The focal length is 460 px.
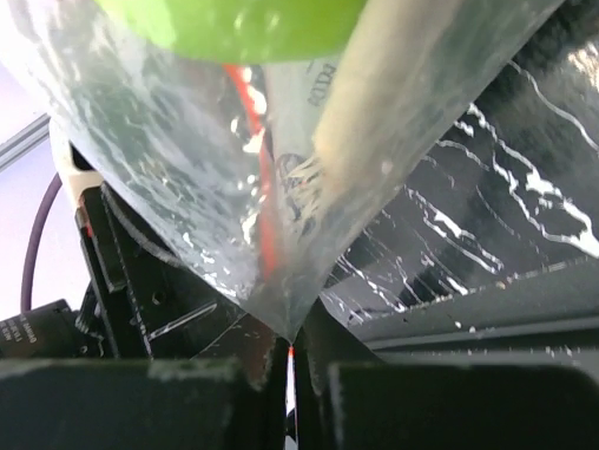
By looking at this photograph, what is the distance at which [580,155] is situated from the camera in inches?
5.56

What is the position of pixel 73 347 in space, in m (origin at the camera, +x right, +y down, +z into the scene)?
(-0.124, 0.068, 0.252)

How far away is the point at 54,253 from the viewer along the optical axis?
0.889 m

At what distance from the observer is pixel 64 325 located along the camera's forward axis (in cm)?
25.6

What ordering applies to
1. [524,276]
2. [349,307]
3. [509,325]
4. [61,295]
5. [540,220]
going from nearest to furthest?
[540,220], [524,276], [509,325], [349,307], [61,295]

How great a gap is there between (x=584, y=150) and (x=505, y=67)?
35mm

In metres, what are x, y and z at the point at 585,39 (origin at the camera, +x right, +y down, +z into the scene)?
(0.072, -0.047, 0.116)

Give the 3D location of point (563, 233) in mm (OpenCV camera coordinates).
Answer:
(98, 3, 171)

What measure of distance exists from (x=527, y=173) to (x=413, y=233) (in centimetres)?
10.1

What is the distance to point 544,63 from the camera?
0.129 metres

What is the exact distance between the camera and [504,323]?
28.5 cm

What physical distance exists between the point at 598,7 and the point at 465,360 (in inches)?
10.45

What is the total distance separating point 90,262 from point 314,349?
166 mm

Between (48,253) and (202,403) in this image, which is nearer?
(202,403)

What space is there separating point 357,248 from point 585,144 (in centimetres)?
21.6

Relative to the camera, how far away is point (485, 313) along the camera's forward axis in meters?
0.294

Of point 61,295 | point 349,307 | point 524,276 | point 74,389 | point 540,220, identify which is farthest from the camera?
point 61,295

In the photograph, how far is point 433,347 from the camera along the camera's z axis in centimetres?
38.3

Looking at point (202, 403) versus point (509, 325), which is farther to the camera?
point (509, 325)

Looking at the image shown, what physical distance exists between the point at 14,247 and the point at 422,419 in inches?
40.09

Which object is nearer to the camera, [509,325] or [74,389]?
[74,389]

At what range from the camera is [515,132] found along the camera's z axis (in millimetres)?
154

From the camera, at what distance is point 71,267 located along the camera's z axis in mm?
886
